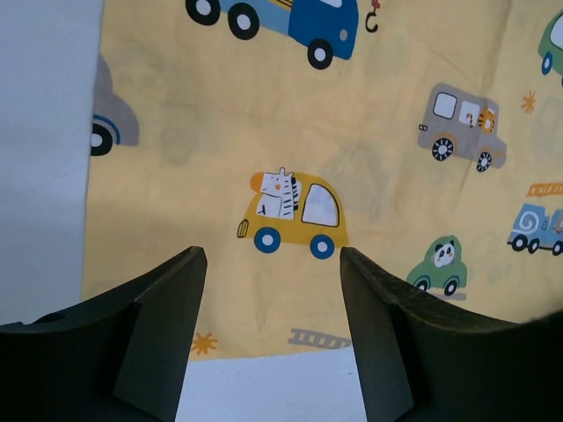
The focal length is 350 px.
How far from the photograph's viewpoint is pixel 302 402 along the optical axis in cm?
30.4

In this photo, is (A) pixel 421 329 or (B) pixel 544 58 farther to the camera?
(B) pixel 544 58

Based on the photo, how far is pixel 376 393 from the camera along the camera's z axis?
92 mm

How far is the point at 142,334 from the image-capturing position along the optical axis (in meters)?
0.084

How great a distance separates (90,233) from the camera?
19.9cm

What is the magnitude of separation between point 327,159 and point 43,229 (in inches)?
7.10

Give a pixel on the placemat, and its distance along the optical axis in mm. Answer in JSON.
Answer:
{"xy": [290, 132], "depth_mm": 229}

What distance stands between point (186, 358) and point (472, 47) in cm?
30.1

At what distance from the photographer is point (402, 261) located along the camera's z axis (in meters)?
0.302

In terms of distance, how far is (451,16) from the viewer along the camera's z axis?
0.837ft

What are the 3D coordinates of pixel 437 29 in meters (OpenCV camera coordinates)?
(0.114, -0.139, 0.253)

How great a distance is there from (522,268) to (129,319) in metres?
0.427

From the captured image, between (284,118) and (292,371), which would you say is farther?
(292,371)

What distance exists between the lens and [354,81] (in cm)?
23.7

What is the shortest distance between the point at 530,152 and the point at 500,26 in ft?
0.410

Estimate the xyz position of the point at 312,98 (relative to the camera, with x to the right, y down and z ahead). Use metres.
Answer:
(0.019, -0.078, 0.229)

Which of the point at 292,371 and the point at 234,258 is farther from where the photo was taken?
the point at 292,371

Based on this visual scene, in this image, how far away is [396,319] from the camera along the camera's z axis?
7.4cm
